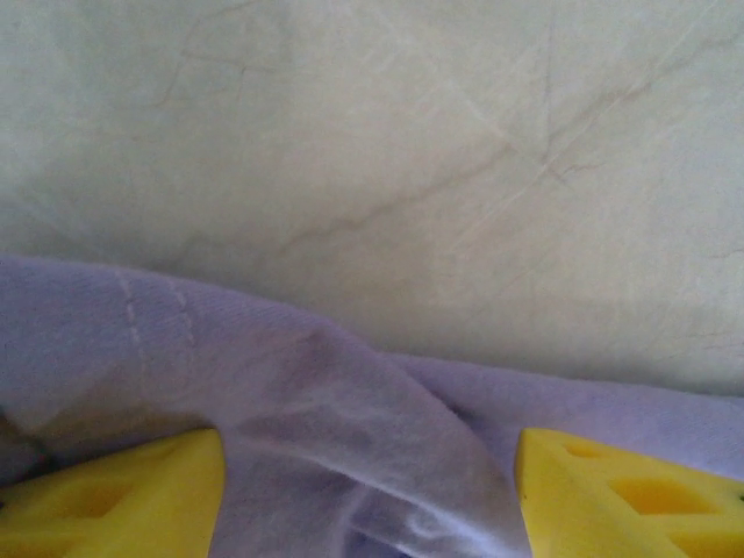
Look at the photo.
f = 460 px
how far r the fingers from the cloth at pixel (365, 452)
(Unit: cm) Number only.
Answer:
0.1
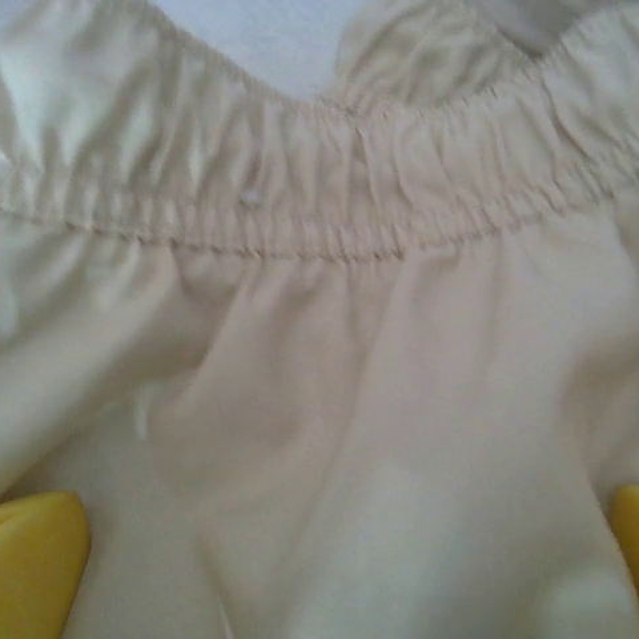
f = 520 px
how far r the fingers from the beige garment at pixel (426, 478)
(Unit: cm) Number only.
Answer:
1.6
